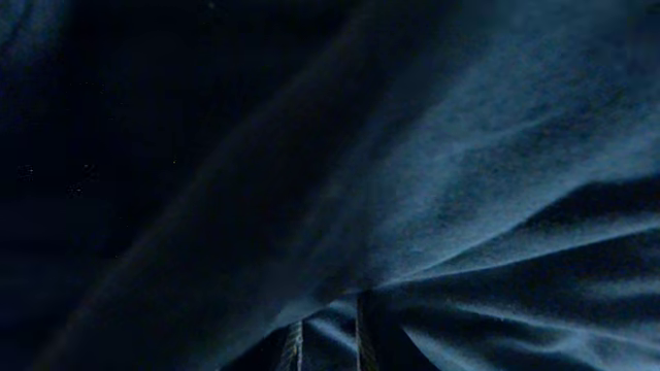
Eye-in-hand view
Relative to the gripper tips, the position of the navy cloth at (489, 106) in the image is higher.
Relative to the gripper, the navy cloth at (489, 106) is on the right.
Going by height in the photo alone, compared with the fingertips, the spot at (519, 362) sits lower.
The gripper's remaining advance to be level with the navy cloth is 1.0 inches.
